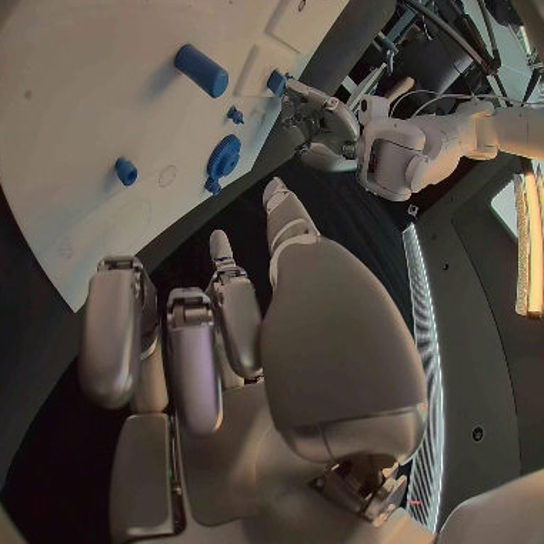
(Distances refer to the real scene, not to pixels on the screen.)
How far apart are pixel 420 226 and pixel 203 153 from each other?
3.299 metres

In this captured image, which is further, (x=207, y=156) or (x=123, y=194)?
(x=207, y=156)

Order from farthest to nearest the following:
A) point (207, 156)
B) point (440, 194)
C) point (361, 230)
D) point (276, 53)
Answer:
point (440, 194)
point (361, 230)
point (207, 156)
point (276, 53)

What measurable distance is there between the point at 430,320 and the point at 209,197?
6.858 ft

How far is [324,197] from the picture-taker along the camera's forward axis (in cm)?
143.8

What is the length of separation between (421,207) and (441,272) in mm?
1228

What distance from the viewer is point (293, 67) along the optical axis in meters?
0.223

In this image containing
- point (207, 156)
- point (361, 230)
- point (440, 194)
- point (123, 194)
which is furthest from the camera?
point (440, 194)

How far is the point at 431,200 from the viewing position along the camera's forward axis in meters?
2.370

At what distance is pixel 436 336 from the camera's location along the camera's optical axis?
1355 millimetres

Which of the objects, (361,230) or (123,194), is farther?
(361,230)

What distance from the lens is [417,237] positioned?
237.0 cm

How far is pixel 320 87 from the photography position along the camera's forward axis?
15.58 inches

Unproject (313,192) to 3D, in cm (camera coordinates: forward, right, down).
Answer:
(136.3, 30.7, -47.6)

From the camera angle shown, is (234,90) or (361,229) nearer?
(234,90)

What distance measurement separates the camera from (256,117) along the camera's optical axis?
0.872 ft

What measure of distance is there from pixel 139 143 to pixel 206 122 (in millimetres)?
91

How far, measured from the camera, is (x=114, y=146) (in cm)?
9.0

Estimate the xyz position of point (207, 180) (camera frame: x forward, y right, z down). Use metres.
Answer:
(0.272, -0.098, -0.112)

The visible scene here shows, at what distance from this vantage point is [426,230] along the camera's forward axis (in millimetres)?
2274

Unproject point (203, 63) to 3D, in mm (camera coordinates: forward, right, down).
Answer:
(84, -41, -99)

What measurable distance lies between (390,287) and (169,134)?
1.845 m

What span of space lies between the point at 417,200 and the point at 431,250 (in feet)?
2.755
